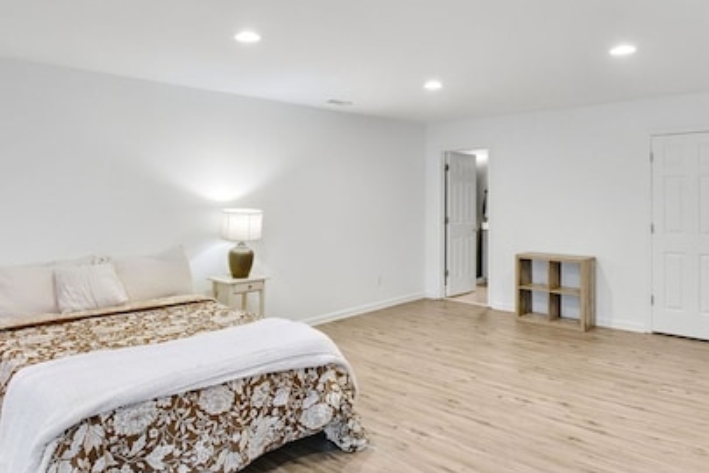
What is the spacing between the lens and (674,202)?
5262 mm

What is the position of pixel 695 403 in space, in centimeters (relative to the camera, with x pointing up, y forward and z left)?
(-110, 371, -227)

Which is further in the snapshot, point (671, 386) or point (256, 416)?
point (671, 386)

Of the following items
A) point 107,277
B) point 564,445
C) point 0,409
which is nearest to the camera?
point 0,409

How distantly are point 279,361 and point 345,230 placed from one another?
11.4 feet

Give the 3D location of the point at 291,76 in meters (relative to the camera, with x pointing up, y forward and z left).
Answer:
(1.29, 4.14, 0.51)

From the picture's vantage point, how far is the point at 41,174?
3.75 meters

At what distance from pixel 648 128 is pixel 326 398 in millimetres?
4396

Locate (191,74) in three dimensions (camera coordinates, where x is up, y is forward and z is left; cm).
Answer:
(129, 407, 130)

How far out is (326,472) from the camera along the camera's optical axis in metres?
2.79

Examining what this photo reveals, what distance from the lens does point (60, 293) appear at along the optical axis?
352cm

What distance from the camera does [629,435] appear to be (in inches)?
127

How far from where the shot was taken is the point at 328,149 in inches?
230

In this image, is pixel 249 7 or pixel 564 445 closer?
pixel 249 7

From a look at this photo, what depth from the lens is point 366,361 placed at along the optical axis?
4.55m

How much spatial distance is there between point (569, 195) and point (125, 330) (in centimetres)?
478

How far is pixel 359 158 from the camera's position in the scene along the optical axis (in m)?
6.23

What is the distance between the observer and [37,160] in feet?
12.2

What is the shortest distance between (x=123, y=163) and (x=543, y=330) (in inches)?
173

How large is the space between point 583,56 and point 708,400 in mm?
2490

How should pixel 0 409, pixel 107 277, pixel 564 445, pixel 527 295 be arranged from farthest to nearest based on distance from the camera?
pixel 527 295, pixel 107 277, pixel 564 445, pixel 0 409

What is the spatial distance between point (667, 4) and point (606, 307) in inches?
150

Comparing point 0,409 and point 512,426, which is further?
point 512,426
